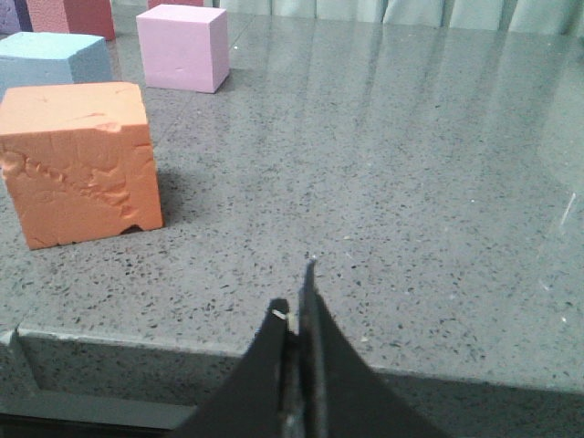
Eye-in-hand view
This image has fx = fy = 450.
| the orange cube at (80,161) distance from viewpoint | 8.0 inches |
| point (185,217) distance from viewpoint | 9.7 inches |
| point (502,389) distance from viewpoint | 6.7 inches |
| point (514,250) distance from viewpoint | 9.3 inches |
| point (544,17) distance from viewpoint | 26.6 inches |
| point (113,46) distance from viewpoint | 20.4 inches |
